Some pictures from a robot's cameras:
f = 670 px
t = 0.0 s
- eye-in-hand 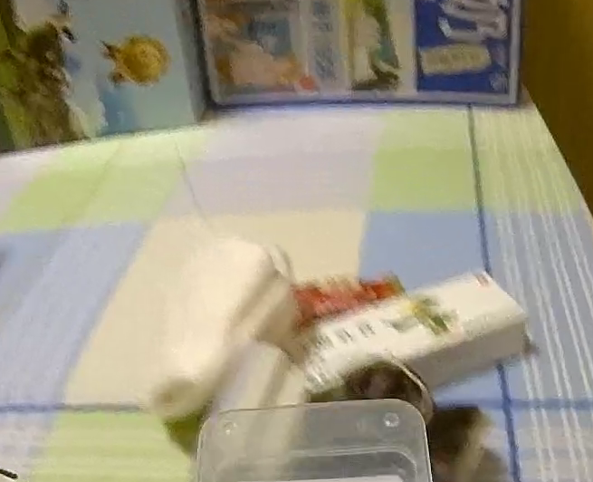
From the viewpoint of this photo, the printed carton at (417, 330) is 12.1 in away.
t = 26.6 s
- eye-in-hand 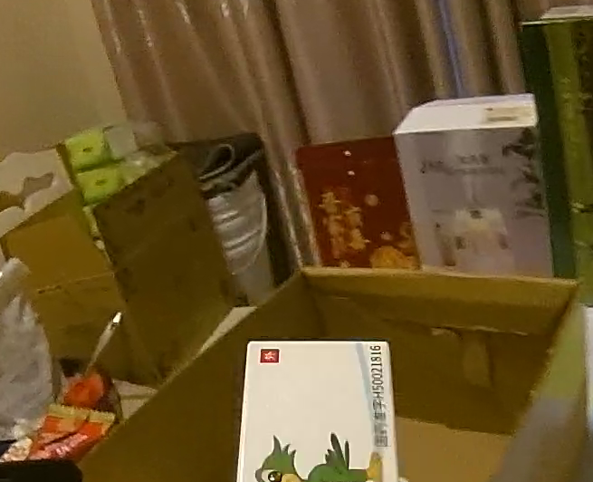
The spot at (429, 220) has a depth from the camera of 25.6 in.
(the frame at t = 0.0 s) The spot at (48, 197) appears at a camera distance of 20.9 in.
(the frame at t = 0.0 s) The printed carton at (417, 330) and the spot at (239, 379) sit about 3.9 in from each other.
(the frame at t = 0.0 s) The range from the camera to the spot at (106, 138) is 24.2 in.
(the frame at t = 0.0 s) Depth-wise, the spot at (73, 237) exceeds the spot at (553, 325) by 5.2 in.
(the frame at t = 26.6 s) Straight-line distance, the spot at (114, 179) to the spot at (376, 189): 38.3 in.
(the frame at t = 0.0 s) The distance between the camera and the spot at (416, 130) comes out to 21.9 in.
